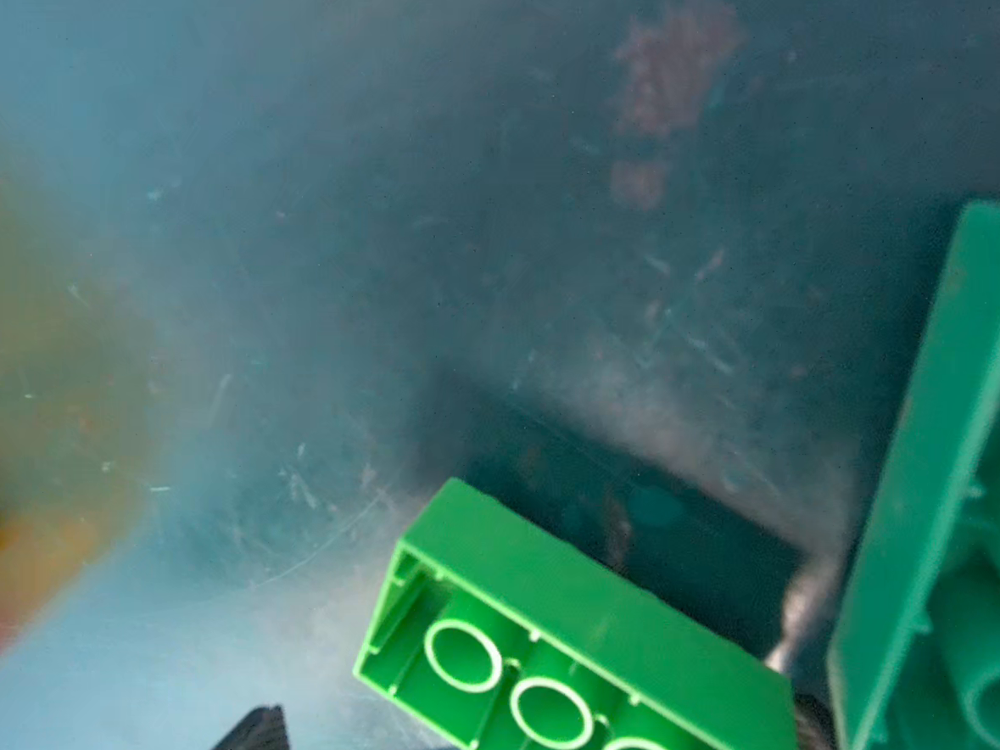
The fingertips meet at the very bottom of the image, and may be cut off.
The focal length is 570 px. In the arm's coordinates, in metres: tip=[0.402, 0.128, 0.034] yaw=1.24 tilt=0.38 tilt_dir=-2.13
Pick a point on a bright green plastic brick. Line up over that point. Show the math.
Bright green plastic brick: at (575, 691)
Spot straight below the gripper: (503, 740)
Offset right in the picture ≈ 0.012 m
Offset up in the picture ≈ 0.016 m
Picture right, in the arm's axes = (cos(yaw), sin(yaw)) = (cos(1.24), sin(1.24)) = (0.325, 0.946)
Picture up, in the arm's axes = (-sin(yaw), cos(yaw)) = (-0.946, 0.325)
Move = offset right * picture right + offset up * picture up = 0.012 * (0.325, 0.946) + 0.016 * (-0.946, 0.325) = (-0.011, 0.017) m
Goal = tip + move = (0.402, 0.128) + (-0.011, 0.017) = (0.391, 0.145) m
Distance to move = sqrt((-0.011)^2 + 0.017^2) = 0.02025 m
Lined up already (within 0.02 m)? 0.02025 >= 0.02, so no
